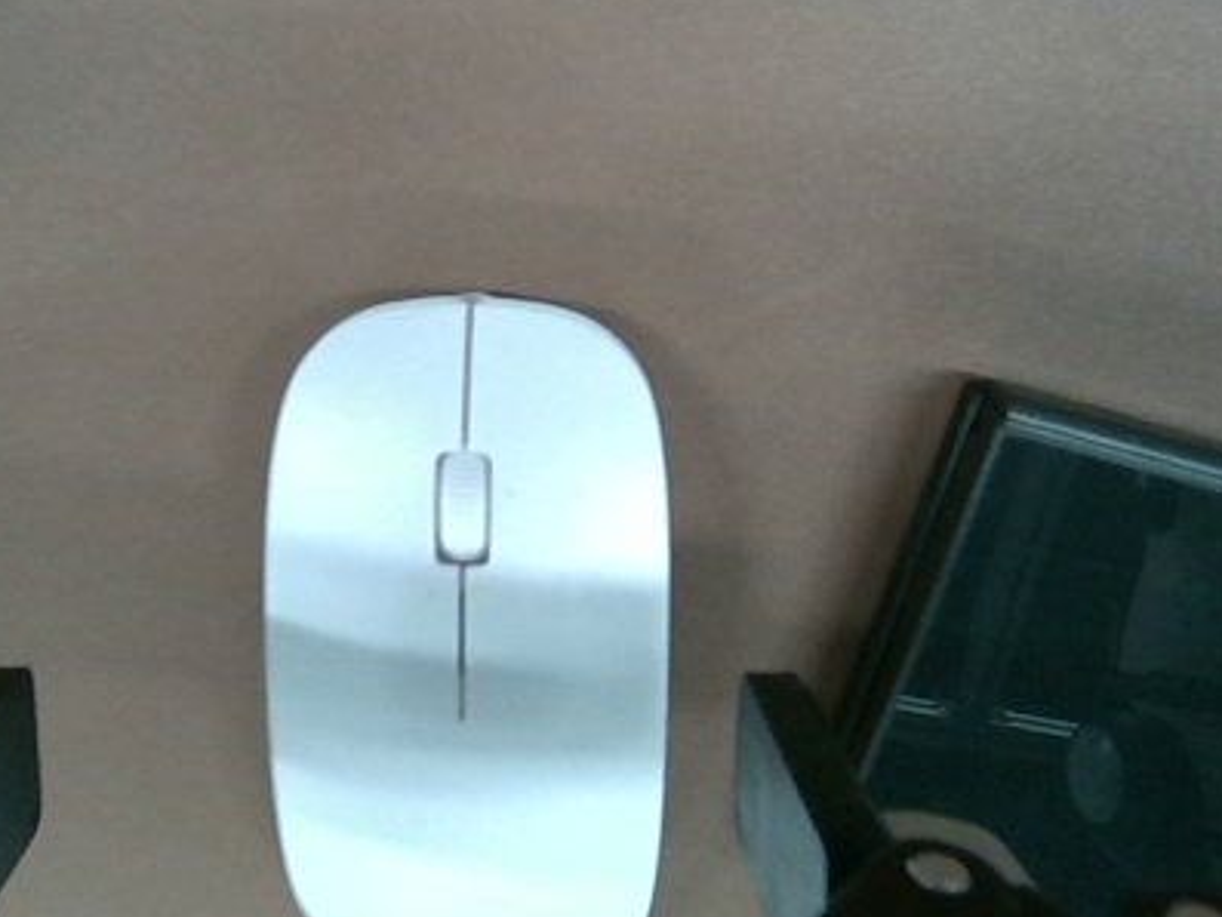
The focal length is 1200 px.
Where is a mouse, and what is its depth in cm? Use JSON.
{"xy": [469, 478], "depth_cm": 15.7}
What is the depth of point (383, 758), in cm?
16.6
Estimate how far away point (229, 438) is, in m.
0.184
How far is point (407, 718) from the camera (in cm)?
16.3
